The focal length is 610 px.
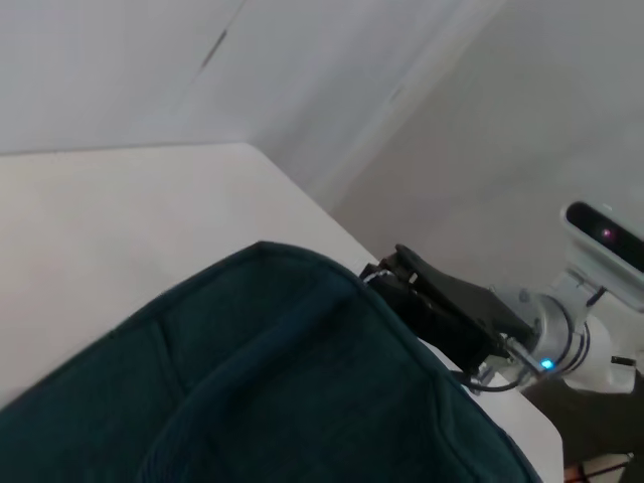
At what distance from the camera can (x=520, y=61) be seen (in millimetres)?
1616

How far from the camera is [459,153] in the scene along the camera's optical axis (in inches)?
67.72

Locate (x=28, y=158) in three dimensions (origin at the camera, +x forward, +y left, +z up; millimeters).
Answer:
(509, 236, 71)

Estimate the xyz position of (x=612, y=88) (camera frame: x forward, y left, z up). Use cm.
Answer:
(157.2, -75.3, 39.8)

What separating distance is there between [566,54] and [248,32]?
1211 millimetres

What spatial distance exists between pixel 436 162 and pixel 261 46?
1.135 meters

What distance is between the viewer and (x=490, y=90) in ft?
5.429

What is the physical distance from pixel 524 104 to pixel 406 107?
33.7cm

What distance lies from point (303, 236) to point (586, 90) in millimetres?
1165

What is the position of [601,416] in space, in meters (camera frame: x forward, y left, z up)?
(0.994, -0.458, -0.276)

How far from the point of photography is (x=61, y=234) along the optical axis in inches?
18.32

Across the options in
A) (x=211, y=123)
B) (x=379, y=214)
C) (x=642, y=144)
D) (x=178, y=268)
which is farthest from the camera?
(x=379, y=214)

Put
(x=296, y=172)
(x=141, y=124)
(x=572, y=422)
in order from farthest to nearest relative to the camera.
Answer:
(x=296, y=172), (x=572, y=422), (x=141, y=124)

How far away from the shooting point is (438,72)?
155.2 centimetres

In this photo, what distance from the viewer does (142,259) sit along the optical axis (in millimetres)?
507

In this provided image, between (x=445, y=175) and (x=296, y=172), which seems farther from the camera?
(x=445, y=175)

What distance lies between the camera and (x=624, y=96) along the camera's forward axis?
1.569 m

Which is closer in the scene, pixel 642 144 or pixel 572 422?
pixel 572 422

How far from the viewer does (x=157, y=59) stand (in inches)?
21.70

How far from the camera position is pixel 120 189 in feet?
1.851

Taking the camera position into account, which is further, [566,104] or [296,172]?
[566,104]

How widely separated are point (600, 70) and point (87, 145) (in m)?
1.411

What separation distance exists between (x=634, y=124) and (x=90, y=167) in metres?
1.460
